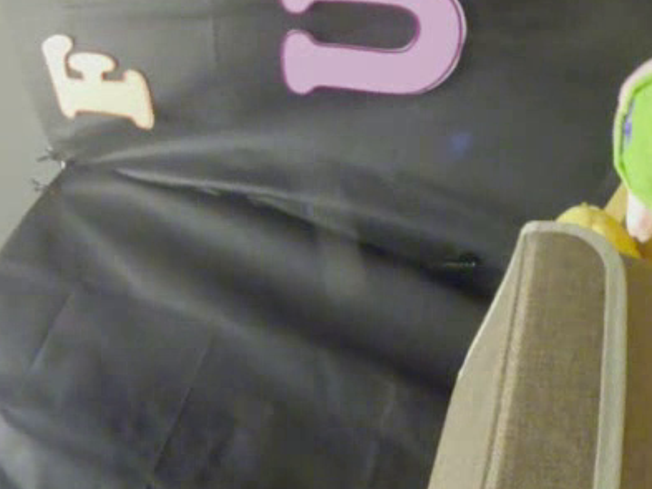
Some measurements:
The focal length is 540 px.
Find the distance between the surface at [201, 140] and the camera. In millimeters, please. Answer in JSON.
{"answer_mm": 1206}

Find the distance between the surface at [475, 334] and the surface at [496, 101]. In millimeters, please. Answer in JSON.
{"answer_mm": 496}

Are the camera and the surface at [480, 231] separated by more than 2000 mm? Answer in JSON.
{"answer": false}

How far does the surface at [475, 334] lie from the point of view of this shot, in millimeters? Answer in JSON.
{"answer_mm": 993}

